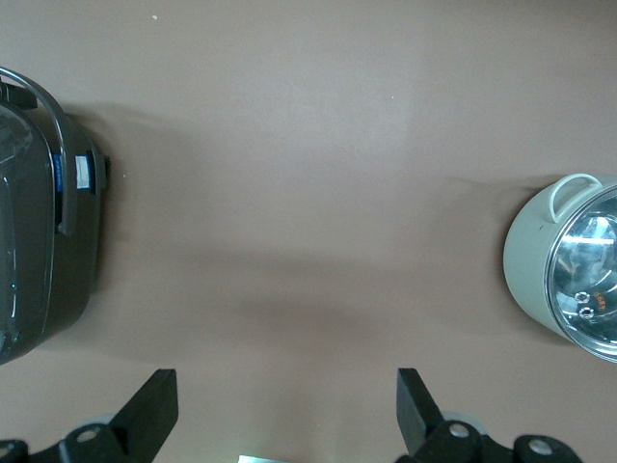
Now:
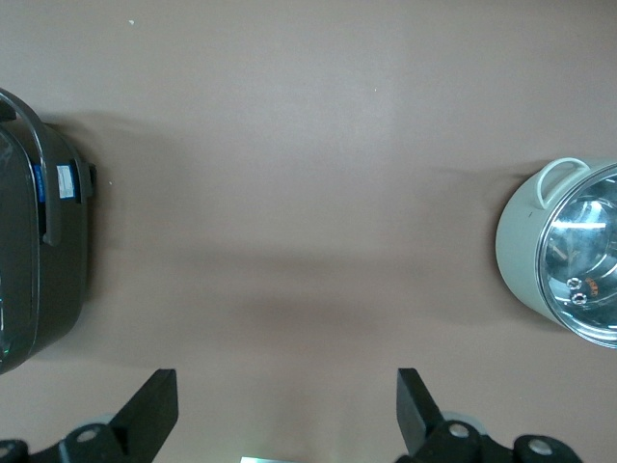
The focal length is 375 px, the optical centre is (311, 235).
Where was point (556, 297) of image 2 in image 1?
[563, 310]
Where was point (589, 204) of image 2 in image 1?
[595, 219]
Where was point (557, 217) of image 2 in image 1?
[569, 231]
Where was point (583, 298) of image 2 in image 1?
[590, 312]
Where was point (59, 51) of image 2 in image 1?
[81, 43]
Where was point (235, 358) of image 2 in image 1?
[239, 356]
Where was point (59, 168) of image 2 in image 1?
[77, 158]
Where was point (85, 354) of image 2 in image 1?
[89, 345]
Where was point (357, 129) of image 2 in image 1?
[372, 135]
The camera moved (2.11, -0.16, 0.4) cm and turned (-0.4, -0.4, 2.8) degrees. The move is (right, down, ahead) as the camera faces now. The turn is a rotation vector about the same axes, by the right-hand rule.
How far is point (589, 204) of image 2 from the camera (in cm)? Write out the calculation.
Same point in image 1: (595, 219)
Lens distortion: small
Corrected for the turn = (595, 219) rotated by (0.4, 0.4, -2.8) degrees = (598, 202)
Parallax in x = 598 - 589 = 9 px, too small to triangulate
Depth: about 52.5 cm
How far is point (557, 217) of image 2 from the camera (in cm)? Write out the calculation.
Same point in image 1: (569, 231)
Lens distortion: small
Corrected for the turn = (569, 231) rotated by (0.4, 0.4, -2.8) degrees = (572, 216)
Parallax in x = 572 - 557 = 15 px
Pixels from centre = 572 - 311 = 261 px
Depth = (focal length * move right - pixels from centre * move ahead) / parallax = (375 * 2.11 - 261 * 0.4) / 15 = (791.25 - 104.4) / 15 = 686.85 / 15 = 45.8 cm
